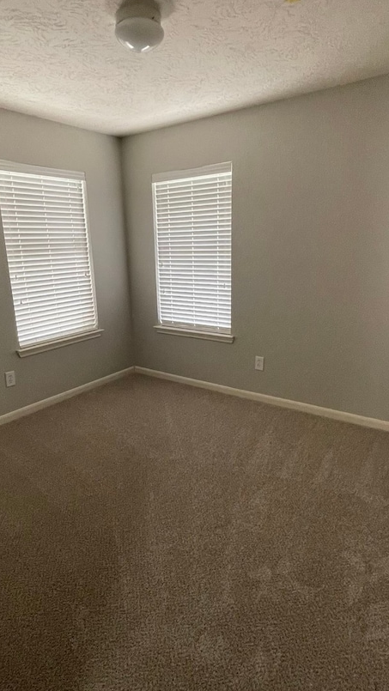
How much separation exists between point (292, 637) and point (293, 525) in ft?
2.02

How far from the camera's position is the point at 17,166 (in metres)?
3.06

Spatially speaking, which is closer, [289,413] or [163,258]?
[289,413]

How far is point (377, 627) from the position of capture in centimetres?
144

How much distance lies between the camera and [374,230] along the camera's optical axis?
9.10 feet

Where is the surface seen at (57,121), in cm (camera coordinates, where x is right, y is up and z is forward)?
(-116, 188, 330)

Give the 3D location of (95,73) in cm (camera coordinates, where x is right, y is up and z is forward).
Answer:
(-59, 162, 236)

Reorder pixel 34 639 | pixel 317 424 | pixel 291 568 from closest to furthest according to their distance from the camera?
1. pixel 34 639
2. pixel 291 568
3. pixel 317 424

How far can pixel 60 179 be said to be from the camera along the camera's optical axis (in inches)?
134

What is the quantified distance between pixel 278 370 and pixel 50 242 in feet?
7.49

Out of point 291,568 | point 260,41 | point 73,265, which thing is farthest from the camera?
point 73,265

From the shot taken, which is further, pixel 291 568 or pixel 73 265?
pixel 73 265

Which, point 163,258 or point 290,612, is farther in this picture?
point 163,258

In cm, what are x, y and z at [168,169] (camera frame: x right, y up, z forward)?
(-24, 162, 363)

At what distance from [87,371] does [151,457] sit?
5.08 feet

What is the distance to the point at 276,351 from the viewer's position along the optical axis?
3.36 m

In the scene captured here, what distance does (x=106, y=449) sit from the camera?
2743 mm

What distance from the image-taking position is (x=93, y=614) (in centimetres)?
150

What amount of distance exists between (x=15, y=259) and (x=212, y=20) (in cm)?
217

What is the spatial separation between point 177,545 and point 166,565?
0.13 meters

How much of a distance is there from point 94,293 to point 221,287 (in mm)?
1268

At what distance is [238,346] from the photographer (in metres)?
3.56

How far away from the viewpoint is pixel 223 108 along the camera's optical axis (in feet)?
10.3
